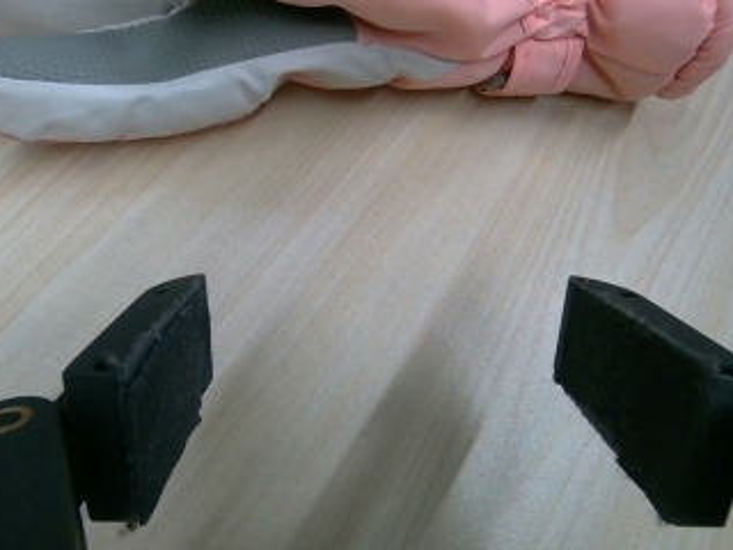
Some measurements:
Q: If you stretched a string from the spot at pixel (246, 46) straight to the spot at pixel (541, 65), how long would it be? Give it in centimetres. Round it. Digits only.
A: 8
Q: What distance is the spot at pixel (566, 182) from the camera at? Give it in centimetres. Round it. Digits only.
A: 16
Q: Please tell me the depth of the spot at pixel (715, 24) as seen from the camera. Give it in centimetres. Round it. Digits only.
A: 13
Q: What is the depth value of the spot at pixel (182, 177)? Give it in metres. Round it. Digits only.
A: 0.14
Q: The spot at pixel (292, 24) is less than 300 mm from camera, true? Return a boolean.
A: true
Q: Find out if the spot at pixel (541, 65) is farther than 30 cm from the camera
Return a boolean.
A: false
